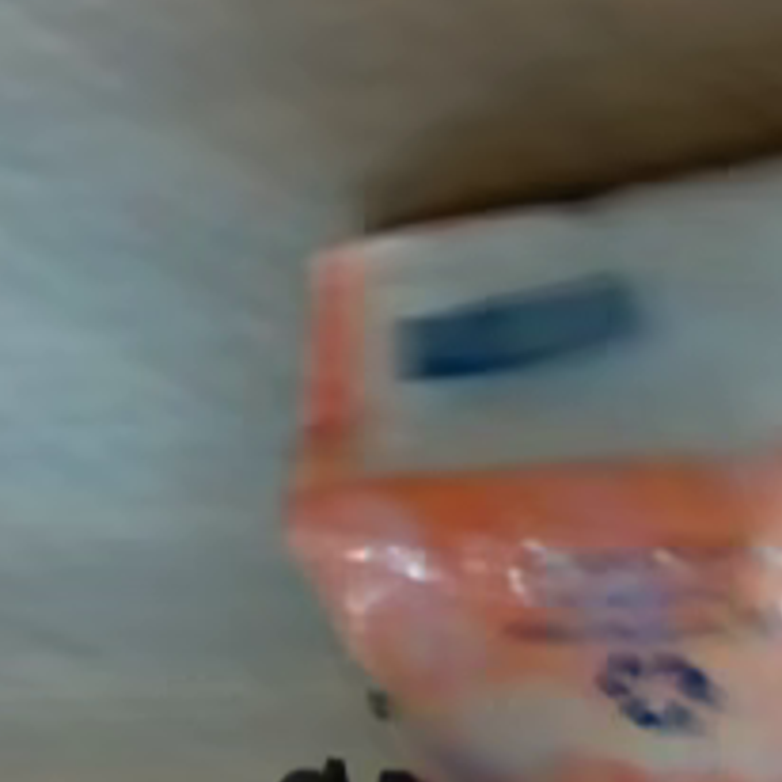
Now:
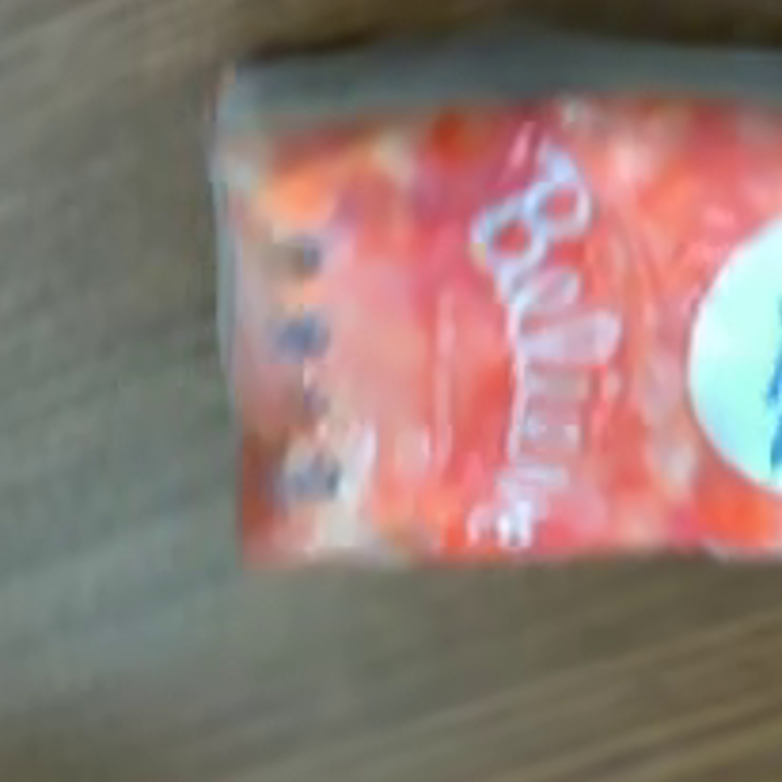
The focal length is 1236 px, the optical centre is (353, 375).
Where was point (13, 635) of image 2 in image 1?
[233, 721]
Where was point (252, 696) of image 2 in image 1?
out of view
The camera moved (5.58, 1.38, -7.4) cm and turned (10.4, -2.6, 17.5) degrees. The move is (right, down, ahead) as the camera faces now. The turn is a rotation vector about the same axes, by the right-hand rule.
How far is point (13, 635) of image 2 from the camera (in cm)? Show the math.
In image 1: (233, 721)
Lens distortion: small
With the camera's turn undone = (233, 721) rotated by (-10.4, 2.6, -17.5) degrees = (435, 988)
Shift in x = 435 − 13 = 422 px
Pixels from centre = 435 − 353 = 82 px
Depth = (focal length × move right − pixels from centre × move ahead) / shift = (1236 × 5.58 − 82 × (-7.4)) / 422 = (6896.88 − (-606.8)) / 422 = 7503.68 / 422 = 17.8 cm
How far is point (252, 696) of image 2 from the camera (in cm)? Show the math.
In image 1: out of view, so can't triangulate
Depth by eye ≈ 18.4 cm
